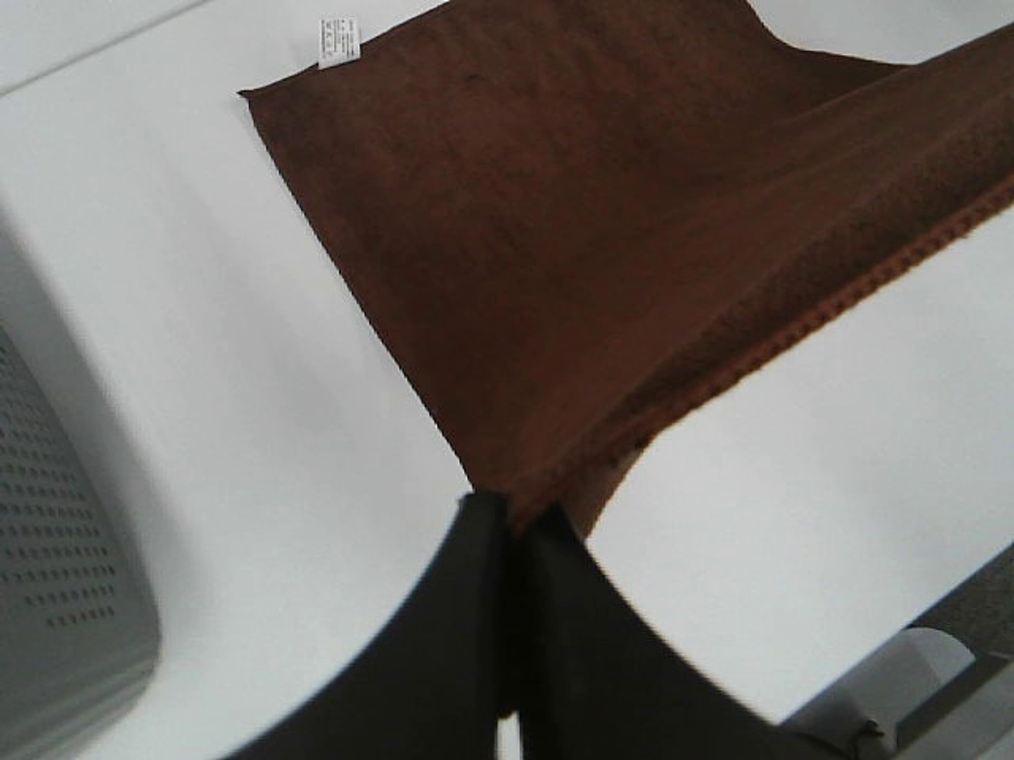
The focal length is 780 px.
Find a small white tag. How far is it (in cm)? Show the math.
Position in the image: (335, 41)
Edge pixels: (319, 43), (360, 43)
Size in pixels = 360 - 319 = 41 px
Real size ≈ 2.7 cm
Distance = focal length * real size / size in pixels = 780 * 2.7 / 41 = 51.4 cm
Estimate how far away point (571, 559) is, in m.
0.095
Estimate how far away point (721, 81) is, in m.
0.515
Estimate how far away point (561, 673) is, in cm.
7.2
